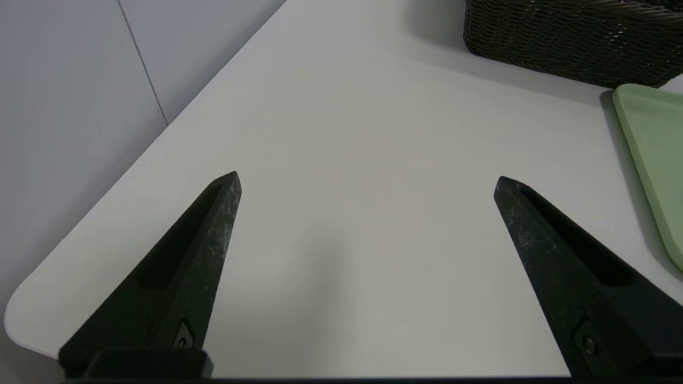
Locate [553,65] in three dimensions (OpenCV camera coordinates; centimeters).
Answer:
(25.7, -15.6, 41.3)

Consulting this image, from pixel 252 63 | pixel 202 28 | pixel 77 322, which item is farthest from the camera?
pixel 252 63

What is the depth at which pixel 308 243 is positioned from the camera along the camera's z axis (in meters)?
0.247

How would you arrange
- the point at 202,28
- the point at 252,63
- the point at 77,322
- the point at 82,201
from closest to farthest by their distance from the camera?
the point at 77,322
the point at 82,201
the point at 202,28
the point at 252,63

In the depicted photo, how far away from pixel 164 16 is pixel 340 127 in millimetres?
175

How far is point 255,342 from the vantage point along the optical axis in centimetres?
20.3

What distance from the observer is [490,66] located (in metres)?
0.421

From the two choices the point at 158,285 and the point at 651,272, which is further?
the point at 651,272

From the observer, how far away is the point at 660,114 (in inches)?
15.27

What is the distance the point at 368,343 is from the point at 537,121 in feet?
0.978

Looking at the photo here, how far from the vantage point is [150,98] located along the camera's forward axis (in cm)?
29.4

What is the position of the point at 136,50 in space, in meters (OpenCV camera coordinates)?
(-0.159, -0.112, 0.265)

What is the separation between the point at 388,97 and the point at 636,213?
0.810 ft

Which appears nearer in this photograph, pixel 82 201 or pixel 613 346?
pixel 613 346

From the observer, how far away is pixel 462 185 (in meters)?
0.295

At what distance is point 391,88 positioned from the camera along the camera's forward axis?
1.223ft

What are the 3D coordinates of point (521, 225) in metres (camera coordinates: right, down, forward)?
(0.056, 0.010, 0.106)

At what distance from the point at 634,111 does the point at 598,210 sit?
0.180 metres

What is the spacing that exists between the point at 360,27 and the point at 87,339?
46.5 cm

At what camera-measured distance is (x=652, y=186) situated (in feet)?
0.975

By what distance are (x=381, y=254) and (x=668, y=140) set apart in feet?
1.147

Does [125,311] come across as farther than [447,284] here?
No

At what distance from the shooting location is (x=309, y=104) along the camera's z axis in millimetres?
343
